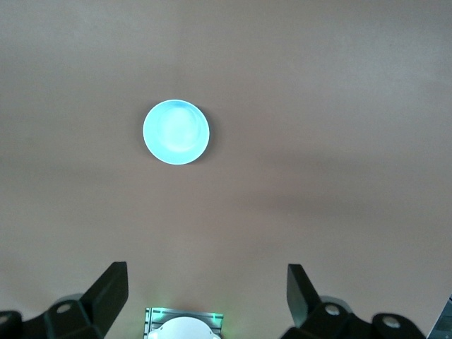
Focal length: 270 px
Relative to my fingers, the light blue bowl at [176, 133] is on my left.
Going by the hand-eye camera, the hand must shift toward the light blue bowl up.
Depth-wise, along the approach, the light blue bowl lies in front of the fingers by 389 mm.
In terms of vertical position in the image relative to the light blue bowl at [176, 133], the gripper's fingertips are further down.
